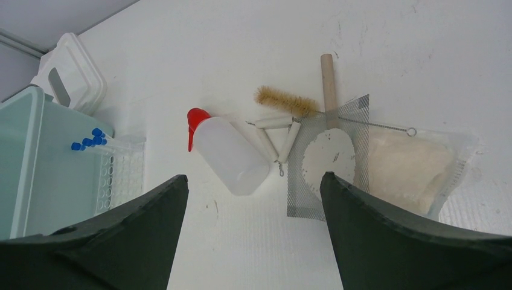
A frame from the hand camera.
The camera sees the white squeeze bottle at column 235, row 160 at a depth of 31.8 cm.
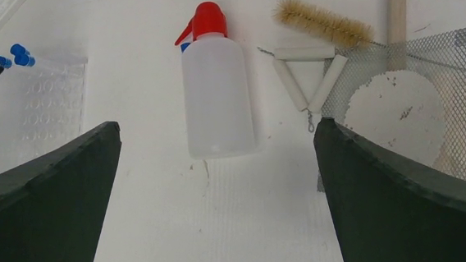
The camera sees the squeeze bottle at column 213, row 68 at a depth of 31.4 cm.
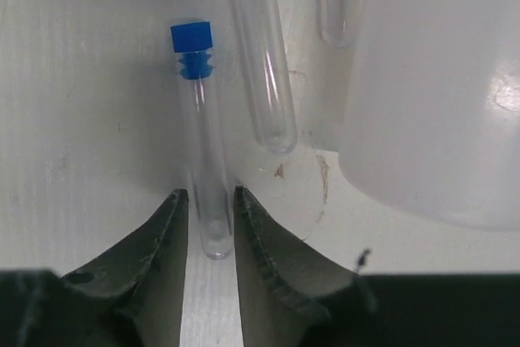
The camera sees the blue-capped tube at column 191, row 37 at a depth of 13.1 cm.
